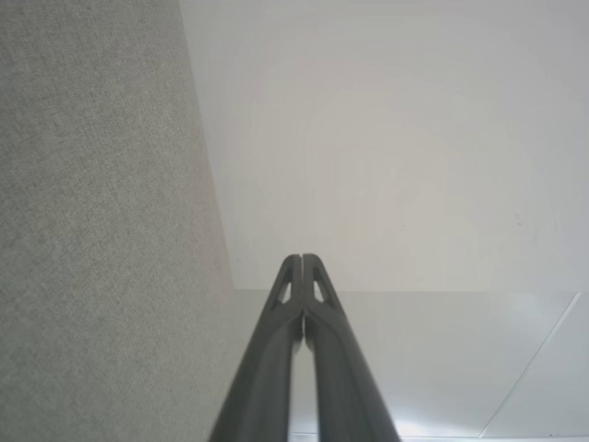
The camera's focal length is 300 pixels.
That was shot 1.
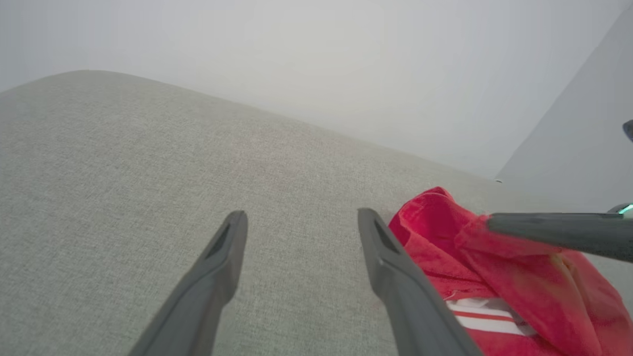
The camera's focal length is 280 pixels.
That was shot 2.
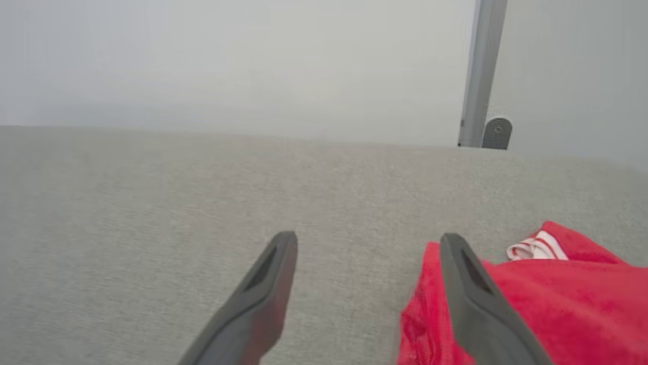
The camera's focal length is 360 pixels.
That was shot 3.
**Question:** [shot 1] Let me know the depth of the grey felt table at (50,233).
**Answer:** About 16.5 centimetres

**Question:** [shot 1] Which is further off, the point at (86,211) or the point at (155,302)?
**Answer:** The point at (155,302)

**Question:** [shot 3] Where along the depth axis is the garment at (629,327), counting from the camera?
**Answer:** About 16.9 centimetres

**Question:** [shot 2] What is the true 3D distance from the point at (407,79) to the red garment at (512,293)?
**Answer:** About 50.3 centimetres

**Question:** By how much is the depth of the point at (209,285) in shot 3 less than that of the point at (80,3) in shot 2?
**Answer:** 25.6 centimetres

